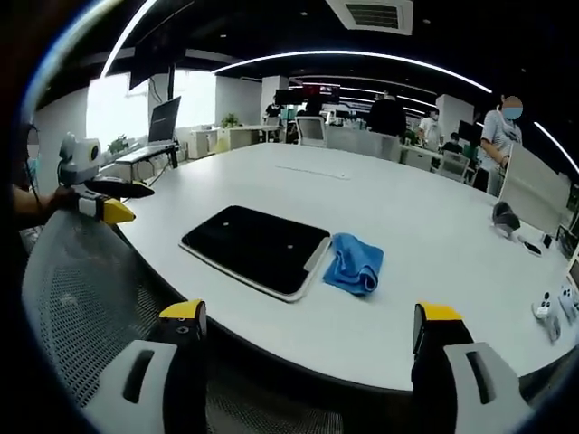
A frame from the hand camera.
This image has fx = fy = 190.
Is the cleaning cloth near x=355, y=264 more in the foreground than the spot at pixel x=278, y=135? True or false?
True.
What's the z-distance of the spot at pixel x=355, y=66 from the camera? Measure in meters.
~4.00 m.
Is it the spot at pixel x=216, y=68 or the spot at pixel x=334, y=81 that's farther from the camera?
The spot at pixel x=334, y=81.
which is deeper the spot at pixel x=290, y=152 or the spot at pixel x=263, y=204
The spot at pixel x=290, y=152.
What's the depth of the spot at pixel x=223, y=99 in this frame? Measure in meters.
~4.70 m.
